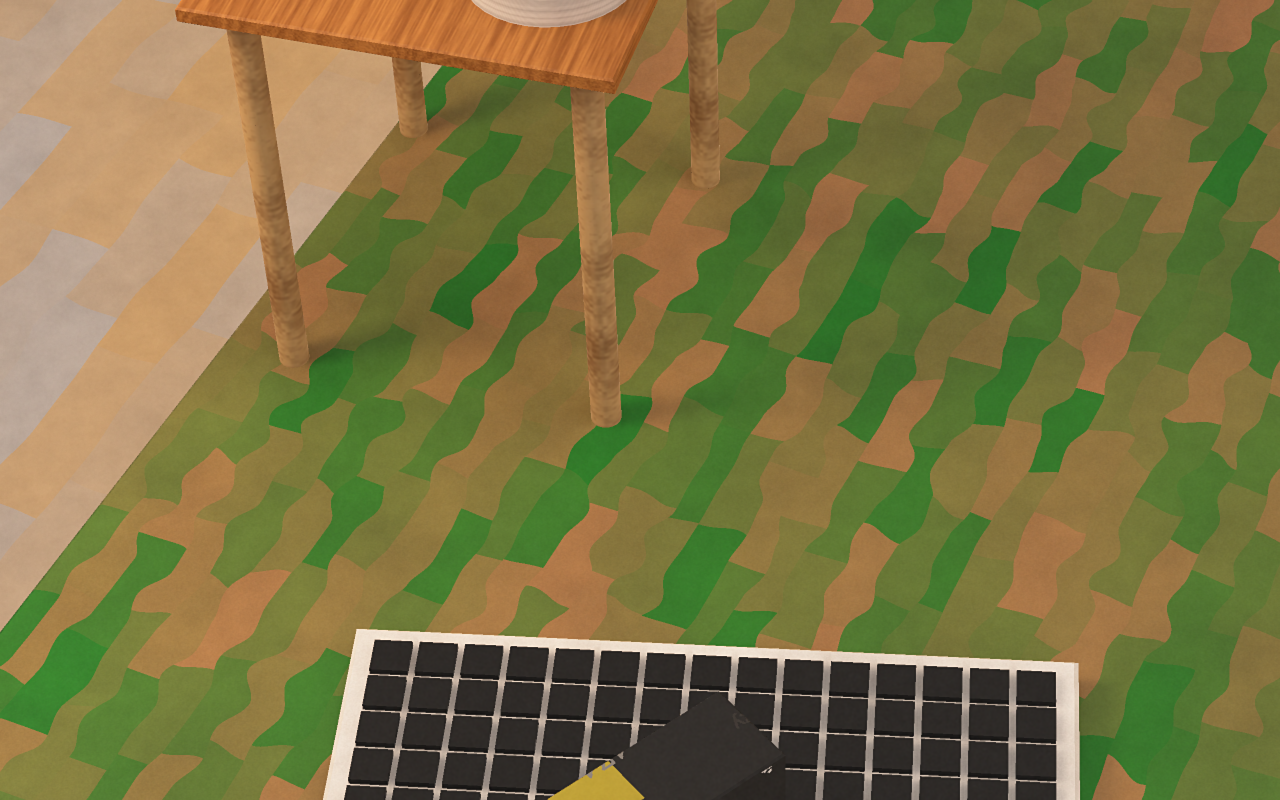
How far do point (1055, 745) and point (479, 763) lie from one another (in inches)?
9.10

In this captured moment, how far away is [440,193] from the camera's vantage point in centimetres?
153.3

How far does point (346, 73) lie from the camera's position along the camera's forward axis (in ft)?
9.309

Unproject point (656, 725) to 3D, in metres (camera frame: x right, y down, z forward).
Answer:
(0.007, 0.132, 1.277)

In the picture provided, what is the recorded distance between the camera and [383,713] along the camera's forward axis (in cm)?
128.6

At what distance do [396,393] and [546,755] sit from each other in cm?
23.4

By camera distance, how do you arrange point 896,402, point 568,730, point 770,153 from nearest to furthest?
point 568,730 < point 896,402 < point 770,153

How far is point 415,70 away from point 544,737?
1.314 ft

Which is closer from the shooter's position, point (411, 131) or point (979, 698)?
point (979, 698)

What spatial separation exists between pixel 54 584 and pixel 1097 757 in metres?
0.452

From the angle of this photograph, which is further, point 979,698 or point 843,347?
point 843,347

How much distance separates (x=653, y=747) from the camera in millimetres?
1084

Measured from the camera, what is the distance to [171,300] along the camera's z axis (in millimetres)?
2637

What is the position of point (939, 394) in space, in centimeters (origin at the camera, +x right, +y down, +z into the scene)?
(13.5, -0.2, 142.6)

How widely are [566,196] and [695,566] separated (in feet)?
0.813

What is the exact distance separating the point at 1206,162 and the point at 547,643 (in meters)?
0.439

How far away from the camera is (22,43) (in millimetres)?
2883

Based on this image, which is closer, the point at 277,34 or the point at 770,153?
the point at 277,34

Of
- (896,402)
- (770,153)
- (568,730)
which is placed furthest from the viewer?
(770,153)

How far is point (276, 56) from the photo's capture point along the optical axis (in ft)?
9.375

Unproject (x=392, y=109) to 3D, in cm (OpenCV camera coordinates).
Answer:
(-22.0, -25.8, 280.0)

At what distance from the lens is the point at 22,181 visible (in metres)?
2.749

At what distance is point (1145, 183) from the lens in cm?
152.1
